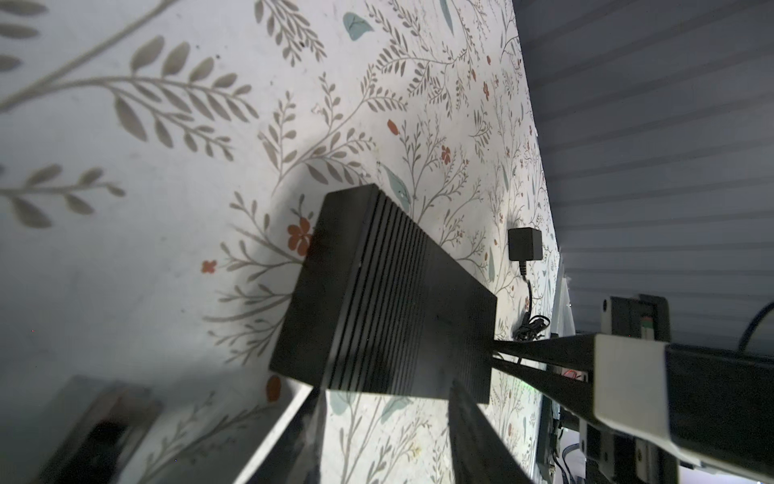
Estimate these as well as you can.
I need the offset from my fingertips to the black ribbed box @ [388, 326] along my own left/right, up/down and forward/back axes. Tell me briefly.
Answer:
That's 1 millimeter right, 14 millimeters up and 18 millimeters forward.
